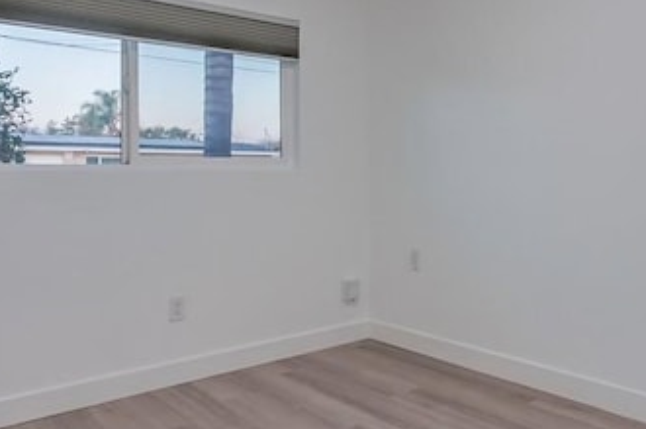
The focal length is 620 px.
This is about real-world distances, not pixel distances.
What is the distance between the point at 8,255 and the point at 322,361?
63.8 inches

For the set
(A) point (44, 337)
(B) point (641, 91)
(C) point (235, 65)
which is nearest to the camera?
(B) point (641, 91)

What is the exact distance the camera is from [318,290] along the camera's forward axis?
12.4 ft

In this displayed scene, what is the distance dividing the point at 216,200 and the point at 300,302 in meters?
0.80

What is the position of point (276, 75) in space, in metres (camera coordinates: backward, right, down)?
(-3.73, -0.25, -0.82)

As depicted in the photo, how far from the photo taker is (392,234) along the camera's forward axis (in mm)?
3809

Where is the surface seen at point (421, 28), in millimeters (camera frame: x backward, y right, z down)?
(-3521, 580, -1079)

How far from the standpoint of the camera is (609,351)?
2595mm

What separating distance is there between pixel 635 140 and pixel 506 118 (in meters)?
0.72

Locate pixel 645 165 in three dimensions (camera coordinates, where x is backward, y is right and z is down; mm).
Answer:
(-2406, 1335, -202)

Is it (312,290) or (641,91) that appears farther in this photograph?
(312,290)

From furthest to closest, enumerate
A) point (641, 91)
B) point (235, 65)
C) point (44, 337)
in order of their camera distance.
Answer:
point (235, 65), point (44, 337), point (641, 91)

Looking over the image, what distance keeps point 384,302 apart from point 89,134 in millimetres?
1909

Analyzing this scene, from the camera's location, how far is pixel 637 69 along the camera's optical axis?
2.41 meters

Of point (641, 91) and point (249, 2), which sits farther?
point (249, 2)

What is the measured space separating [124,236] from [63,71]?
802 millimetres

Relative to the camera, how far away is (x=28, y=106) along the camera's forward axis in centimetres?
297

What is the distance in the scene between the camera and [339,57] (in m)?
3.82

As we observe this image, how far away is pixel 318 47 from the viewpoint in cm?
372

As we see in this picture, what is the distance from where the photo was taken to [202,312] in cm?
337

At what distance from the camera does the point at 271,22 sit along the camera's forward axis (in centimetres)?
354

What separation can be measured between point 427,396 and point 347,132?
170 centimetres
